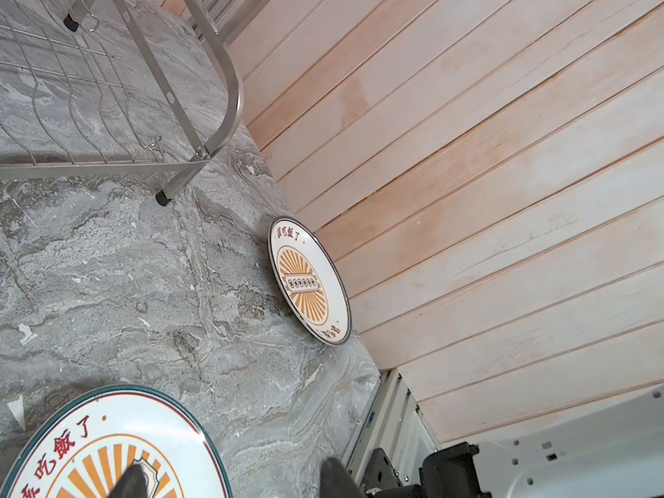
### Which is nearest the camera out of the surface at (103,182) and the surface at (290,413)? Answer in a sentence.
The surface at (103,182) is the nearer one.

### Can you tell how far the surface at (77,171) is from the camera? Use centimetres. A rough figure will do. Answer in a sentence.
It's roughly 23 cm from the lens.

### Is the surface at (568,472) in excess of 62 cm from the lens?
no

